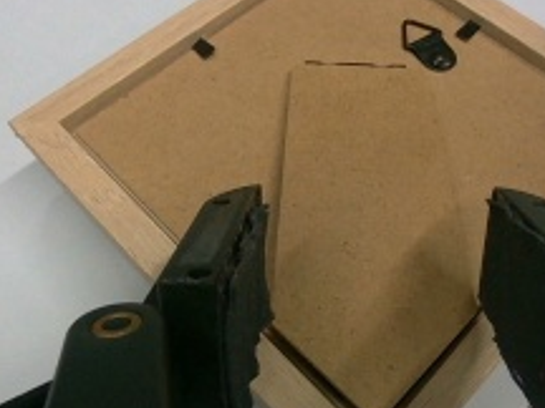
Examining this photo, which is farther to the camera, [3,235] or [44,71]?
[44,71]

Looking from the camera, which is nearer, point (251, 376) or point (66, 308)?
point (251, 376)

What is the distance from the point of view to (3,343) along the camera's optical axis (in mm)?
146

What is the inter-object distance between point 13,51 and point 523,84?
0.539ft

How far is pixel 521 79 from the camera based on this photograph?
140mm

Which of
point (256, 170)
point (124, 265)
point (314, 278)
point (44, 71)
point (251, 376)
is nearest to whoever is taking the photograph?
point (251, 376)

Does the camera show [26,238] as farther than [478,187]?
Yes

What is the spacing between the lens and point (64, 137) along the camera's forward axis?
0.137 meters

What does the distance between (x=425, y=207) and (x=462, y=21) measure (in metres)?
0.064

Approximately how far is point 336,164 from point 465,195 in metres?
0.031

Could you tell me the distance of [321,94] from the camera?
13.9 centimetres

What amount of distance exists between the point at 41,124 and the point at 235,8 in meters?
0.060

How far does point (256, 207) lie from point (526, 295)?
4.6cm

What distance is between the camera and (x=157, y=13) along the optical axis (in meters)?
0.199

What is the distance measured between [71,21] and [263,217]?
14.0 cm

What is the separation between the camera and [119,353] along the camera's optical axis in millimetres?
64

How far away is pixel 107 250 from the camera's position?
6.16 inches

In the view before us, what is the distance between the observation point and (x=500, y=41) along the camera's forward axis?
0.146 meters

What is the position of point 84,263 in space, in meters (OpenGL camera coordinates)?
(-0.051, -0.016, -0.155)

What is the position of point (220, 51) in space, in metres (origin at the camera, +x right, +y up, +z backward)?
(-0.014, 0.042, -0.152)

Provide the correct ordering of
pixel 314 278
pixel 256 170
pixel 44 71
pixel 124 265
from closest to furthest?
pixel 314 278 < pixel 256 170 < pixel 124 265 < pixel 44 71

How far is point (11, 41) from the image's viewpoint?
0.649 ft

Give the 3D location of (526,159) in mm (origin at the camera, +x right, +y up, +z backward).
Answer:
(62, 11, -128)
